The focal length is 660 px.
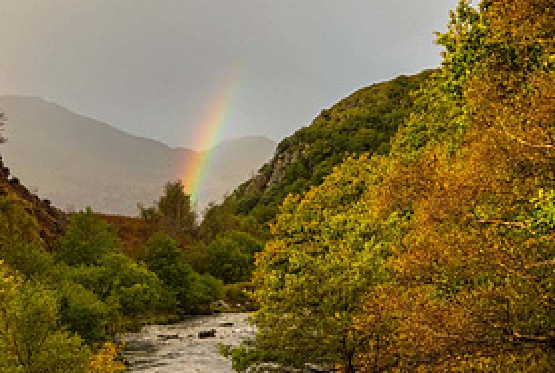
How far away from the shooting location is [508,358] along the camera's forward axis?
2137cm

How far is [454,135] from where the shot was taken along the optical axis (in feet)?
138

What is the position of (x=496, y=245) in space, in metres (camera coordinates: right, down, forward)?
(6.49, 1.75, 20.83)

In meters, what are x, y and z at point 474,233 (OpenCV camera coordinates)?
(6.17, 1.47, 21.94)

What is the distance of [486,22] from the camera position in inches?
933

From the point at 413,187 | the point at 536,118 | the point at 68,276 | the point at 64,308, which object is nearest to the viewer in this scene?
the point at 536,118

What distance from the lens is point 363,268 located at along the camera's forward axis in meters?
36.2

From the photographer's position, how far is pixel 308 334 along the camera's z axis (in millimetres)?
36217

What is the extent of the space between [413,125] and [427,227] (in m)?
38.1

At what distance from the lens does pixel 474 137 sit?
2393 centimetres

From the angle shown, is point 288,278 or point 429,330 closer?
point 429,330

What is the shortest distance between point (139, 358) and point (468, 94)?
2091 inches

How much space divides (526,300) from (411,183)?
24.1 meters

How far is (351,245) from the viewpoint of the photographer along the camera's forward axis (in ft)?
135

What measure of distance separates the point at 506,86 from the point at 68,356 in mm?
28472

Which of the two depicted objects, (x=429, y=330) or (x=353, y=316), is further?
(x=353, y=316)

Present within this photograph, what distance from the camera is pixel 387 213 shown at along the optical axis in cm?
4594

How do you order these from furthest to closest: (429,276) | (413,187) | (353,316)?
(413,187)
(353,316)
(429,276)

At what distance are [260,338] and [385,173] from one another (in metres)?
26.5

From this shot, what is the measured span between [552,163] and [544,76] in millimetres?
2684

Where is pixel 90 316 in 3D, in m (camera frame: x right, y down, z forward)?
(-17.28, 11.92, 58.78)

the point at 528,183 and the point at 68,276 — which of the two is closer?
the point at 528,183

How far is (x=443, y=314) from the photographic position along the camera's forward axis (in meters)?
22.2
